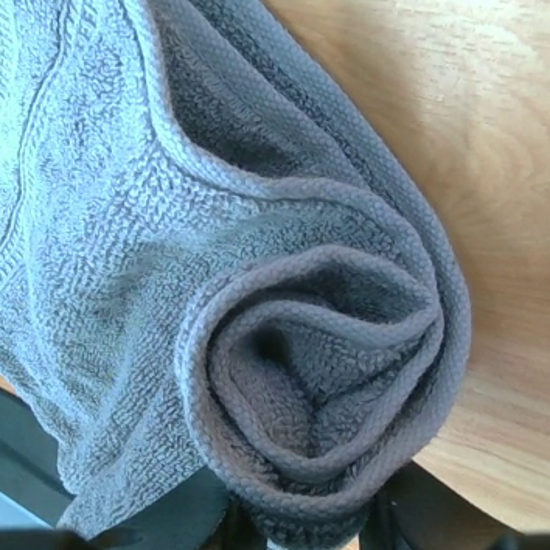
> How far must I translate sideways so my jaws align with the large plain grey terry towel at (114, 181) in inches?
1.9 inches to the left
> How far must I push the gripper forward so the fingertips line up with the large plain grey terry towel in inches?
Around 1.7 inches
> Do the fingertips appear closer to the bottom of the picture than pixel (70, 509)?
No
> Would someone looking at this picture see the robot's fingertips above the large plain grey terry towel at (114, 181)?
No
